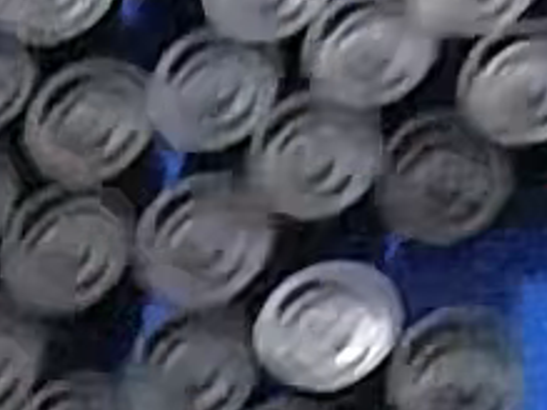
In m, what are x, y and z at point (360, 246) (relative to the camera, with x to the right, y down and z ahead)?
(0.023, 0.011, 0.386)

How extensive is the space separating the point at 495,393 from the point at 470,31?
0.343ft

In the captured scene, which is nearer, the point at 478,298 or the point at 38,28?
the point at 478,298

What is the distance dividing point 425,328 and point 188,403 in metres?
0.065

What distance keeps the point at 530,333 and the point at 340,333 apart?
0.050 m

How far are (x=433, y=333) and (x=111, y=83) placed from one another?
4.67 inches

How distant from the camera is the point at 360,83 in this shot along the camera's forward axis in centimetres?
40.6

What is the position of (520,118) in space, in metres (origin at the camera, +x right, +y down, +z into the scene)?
(0.067, -0.023, 0.388)

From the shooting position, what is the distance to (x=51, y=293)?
399mm

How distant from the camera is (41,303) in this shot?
0.398 meters

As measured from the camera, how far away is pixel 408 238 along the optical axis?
0.384 metres

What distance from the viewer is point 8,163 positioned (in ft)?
1.358

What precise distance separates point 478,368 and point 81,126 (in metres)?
0.132

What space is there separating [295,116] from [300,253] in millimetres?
41

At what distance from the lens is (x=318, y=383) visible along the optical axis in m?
0.376

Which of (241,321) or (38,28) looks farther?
(38,28)

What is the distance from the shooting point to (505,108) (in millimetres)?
390

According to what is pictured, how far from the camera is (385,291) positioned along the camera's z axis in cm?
38.1

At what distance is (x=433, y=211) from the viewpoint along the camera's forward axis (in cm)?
38.5

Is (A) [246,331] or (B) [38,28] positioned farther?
(B) [38,28]

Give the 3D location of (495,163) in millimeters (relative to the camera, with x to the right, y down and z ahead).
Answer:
(60, -11, 386)
